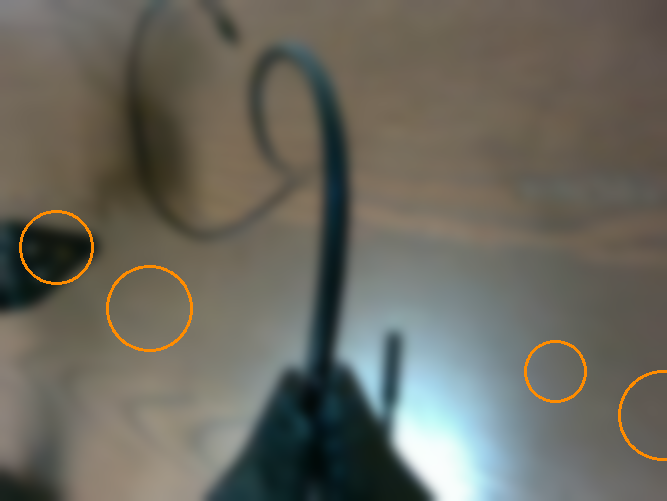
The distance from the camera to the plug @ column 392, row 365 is 36.0 centimetres.
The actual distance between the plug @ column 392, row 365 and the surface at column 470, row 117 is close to 19.6 centimetres.
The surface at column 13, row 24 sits 58.3 centimetres from the camera.
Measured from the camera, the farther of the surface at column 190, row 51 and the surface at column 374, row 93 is the surface at column 190, row 51.
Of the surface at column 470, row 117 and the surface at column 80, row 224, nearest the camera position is the surface at column 470, row 117.
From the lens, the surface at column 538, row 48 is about 31.6 centimetres away.
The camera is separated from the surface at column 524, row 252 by 32.0 centimetres.
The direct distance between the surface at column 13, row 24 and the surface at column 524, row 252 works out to 70.0 centimetres.
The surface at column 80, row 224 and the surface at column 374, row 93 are 38.3 centimetres apart.
